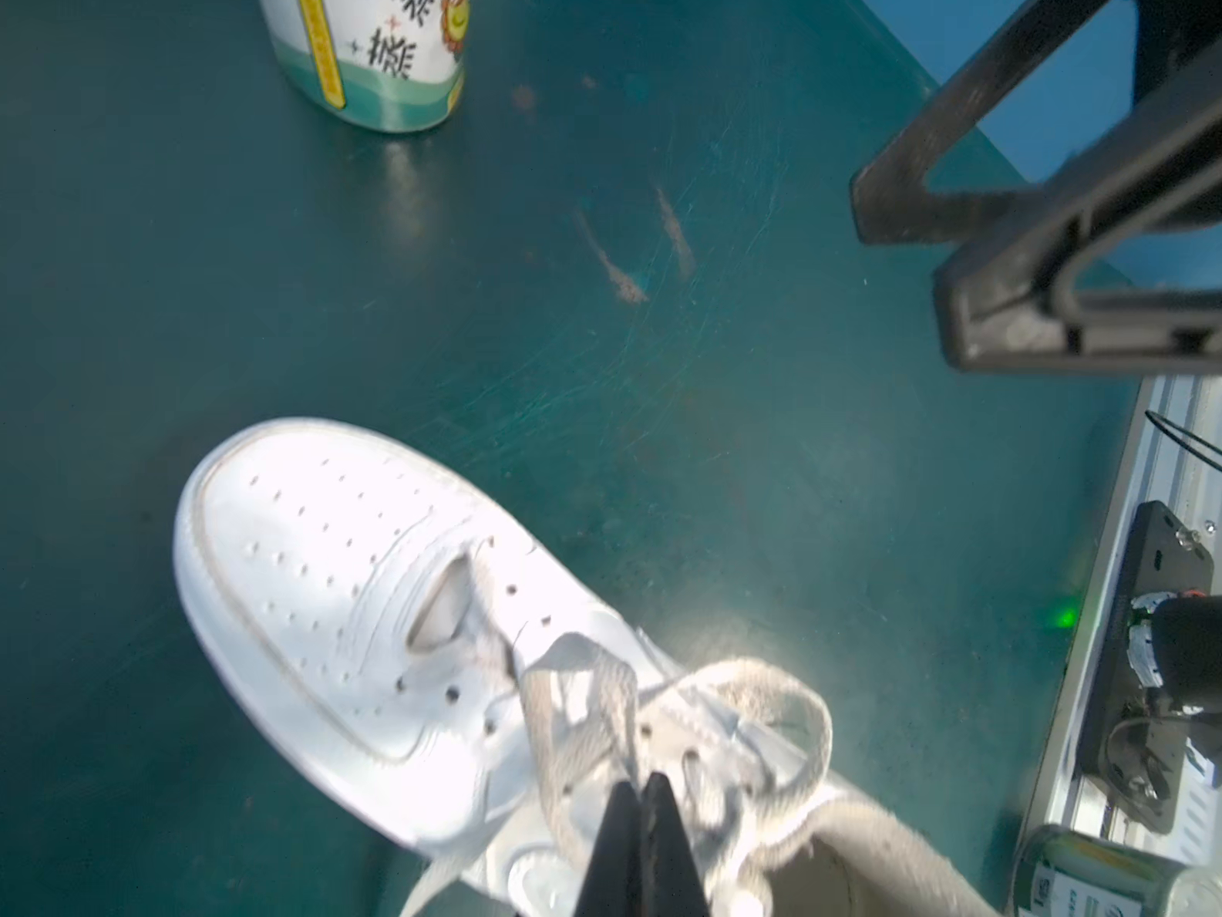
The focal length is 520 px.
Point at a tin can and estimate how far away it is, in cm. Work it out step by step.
Position in the image: (368, 51)
Endpoints: (279, 62), (461, 62)
Apparent size = 461 − 279 = 182 px
Physical size ≈ 7.1 cm
Depth = focal length × physical size ÷ apparent size = 520 × 7.1 ÷ 182 = 20.3 cm
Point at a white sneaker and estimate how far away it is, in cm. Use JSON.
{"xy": [456, 690], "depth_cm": 14.0}
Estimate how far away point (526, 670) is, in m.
0.13
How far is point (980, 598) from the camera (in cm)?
30.1
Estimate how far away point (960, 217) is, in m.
0.11
